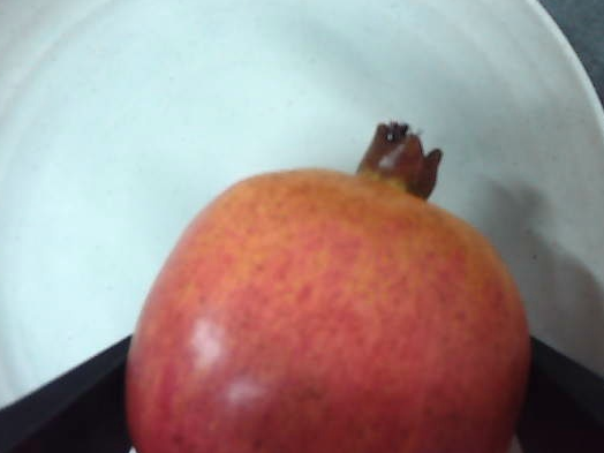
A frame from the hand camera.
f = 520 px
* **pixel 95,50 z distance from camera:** 16.6 cm
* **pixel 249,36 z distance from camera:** 16.2 cm
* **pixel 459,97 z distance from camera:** 14.2 cm
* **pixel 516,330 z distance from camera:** 8.9 cm
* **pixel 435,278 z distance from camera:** 8.1 cm
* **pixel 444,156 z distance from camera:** 14.5 cm
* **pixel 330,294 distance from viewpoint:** 7.8 cm
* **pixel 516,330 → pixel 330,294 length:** 3.5 cm
